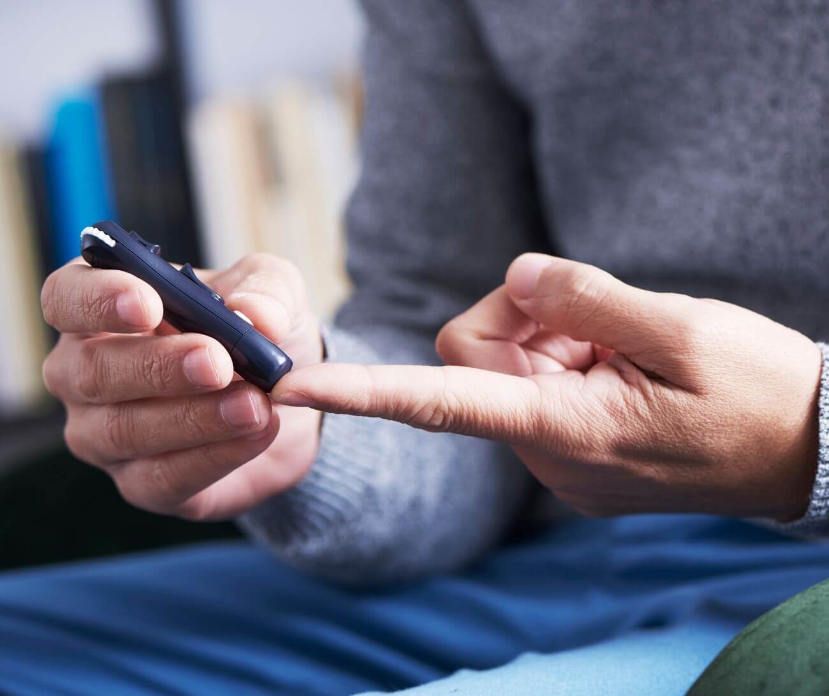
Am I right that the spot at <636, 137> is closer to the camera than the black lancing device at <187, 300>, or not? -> no
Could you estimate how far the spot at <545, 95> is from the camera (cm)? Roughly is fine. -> 68 cm
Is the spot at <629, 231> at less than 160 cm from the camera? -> yes
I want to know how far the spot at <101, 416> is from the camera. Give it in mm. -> 511 mm
